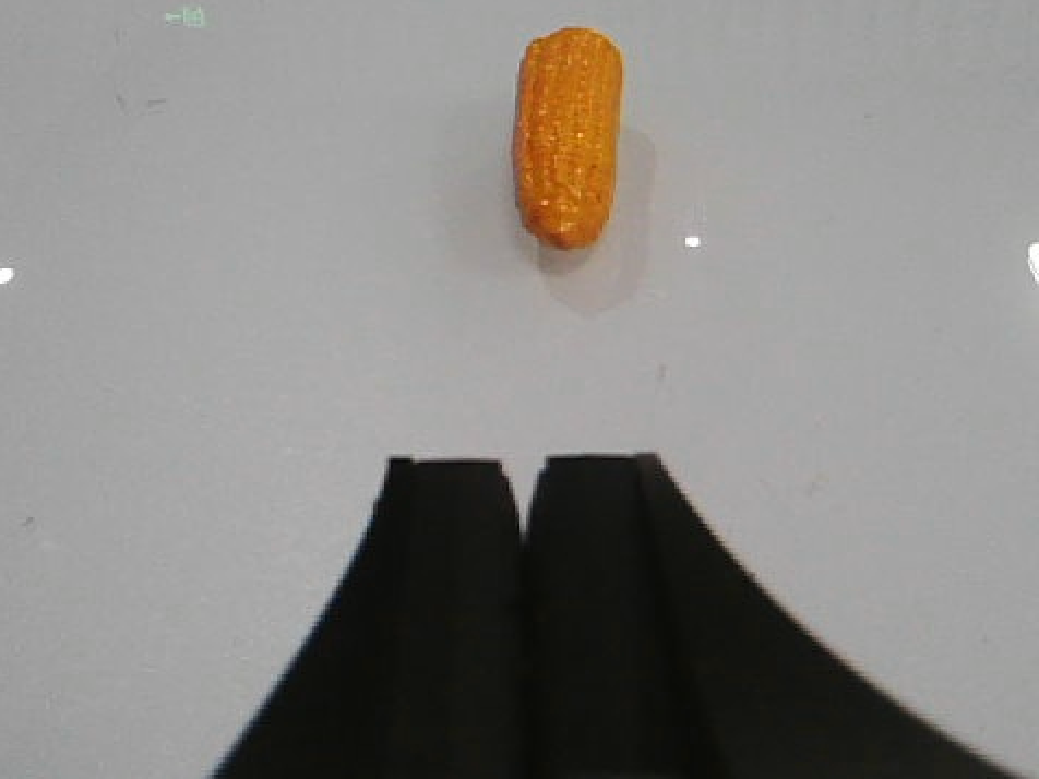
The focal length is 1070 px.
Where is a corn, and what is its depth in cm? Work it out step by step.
Pixel: (570, 70)
Edges: (514, 133), (616, 141)
Span in the image = √((616 - 514)² + (141 - 133)²) = 102 px
Physical span ≈ 4.0 cm
Depth = focal length × physical span / span in the image = 1070 × 4.0 / 102 = 42.0 cm
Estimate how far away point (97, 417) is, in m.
0.362
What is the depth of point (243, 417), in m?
0.354
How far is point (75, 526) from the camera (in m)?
0.323
